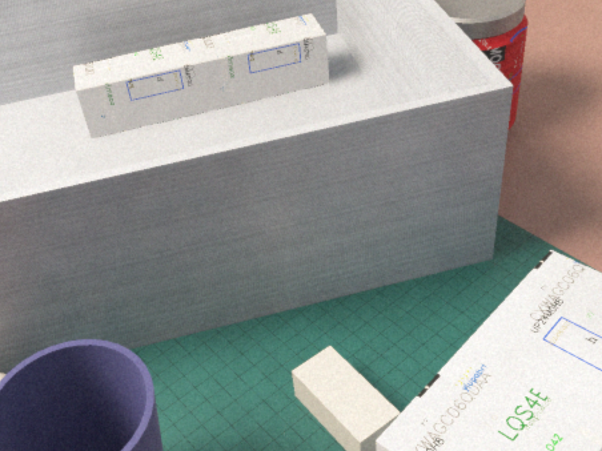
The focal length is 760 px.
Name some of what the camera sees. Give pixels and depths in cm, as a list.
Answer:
- block [344, 403]: 36.5 cm
- box [526, 431]: 28.7 cm
- cup [75, 435]: 34.3 cm

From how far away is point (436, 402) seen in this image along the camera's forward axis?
0.300m

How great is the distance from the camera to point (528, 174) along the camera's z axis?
20.12 inches

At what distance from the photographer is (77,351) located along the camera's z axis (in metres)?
0.318

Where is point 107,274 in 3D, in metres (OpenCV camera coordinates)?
(-0.099, 0.025, 0.387)

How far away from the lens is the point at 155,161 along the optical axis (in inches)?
13.95

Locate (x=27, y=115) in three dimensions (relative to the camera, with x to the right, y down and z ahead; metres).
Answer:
(-0.224, -0.091, 0.613)

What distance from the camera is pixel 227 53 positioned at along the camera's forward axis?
56.9 cm

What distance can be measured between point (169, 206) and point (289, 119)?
0.227m

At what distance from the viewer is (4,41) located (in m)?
0.593

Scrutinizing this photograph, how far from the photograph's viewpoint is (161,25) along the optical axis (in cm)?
62.0

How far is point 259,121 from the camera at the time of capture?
57.7 centimetres
